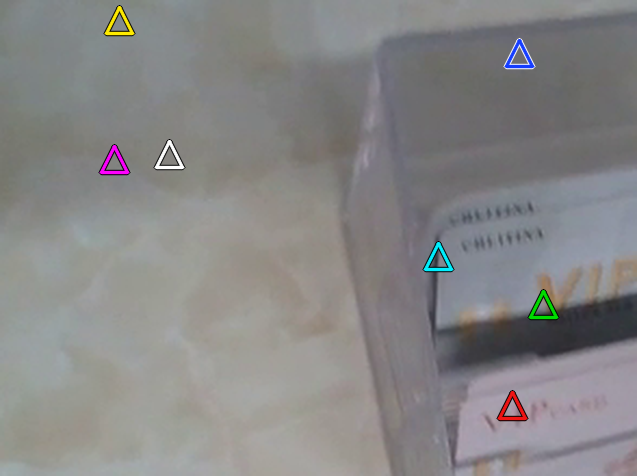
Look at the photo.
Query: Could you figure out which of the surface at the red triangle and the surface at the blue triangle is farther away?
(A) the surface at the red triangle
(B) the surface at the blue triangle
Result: (B)
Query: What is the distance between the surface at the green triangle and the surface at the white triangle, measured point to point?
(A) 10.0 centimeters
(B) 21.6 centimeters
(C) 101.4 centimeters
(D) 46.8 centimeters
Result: (A)
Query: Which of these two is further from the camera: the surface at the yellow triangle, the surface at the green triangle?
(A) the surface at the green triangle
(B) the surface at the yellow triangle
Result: (B)
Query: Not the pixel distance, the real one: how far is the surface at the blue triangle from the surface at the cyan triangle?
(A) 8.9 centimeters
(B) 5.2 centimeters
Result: (A)
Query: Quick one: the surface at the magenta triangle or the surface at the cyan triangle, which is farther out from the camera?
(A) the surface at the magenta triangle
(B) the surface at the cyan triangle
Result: (A)
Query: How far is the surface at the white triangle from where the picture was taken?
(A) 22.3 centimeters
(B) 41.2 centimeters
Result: (A)
